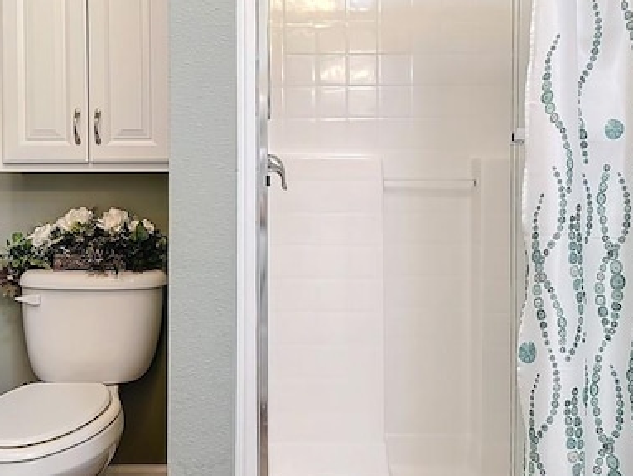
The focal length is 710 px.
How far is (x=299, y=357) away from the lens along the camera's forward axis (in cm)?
220

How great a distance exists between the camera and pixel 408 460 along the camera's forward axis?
2.27 m

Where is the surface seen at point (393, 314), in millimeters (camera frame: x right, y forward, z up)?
(237, 2257, -233)

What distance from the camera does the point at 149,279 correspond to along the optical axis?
2.14m

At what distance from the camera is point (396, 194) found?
7.32 feet

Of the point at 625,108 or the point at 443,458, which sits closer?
the point at 625,108

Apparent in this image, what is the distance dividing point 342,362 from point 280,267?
341mm

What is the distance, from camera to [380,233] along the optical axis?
2.19m

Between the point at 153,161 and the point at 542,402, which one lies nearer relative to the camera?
the point at 542,402

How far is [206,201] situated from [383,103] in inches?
40.8

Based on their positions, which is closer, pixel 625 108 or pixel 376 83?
pixel 625 108

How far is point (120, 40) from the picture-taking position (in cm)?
210

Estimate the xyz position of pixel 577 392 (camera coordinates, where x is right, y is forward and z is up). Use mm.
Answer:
(432, 1233, -253)

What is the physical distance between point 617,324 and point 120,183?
1.61 metres

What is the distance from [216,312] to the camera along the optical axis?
4.41 ft

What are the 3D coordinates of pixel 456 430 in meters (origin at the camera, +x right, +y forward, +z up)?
(0.43, 2.28, -0.59)

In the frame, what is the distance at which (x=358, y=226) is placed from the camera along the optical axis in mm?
2187

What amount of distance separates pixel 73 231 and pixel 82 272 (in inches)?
5.3

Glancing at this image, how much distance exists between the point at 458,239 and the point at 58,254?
48.2 inches

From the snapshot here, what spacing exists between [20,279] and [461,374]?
1.39 m

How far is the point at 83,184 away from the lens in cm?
232
